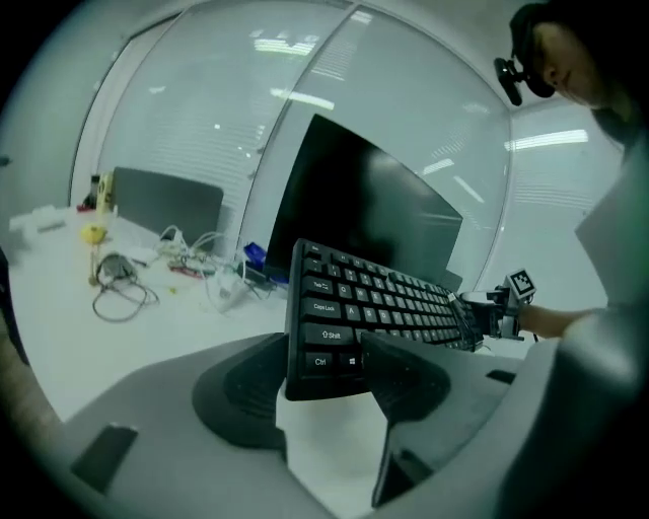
### Distance from camera to the keyboard at column 375, row 305 minus distance to point column 352, row 375: what is it? Tell me briefly.
I'd say 3.0 cm.

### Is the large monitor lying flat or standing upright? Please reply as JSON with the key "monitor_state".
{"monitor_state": "upright"}

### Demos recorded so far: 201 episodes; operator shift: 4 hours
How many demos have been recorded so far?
201 episodes

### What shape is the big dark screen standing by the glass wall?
Rectangular

### Which is nearer in depth, point column 221, row 311 or point column 408, row 268? Tell me briefly.
point column 221, row 311

### How far into the scene is point column 232, row 143, counting from the camera? Tell me briefly.
44.1 cm or so.

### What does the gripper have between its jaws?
A black keyboard

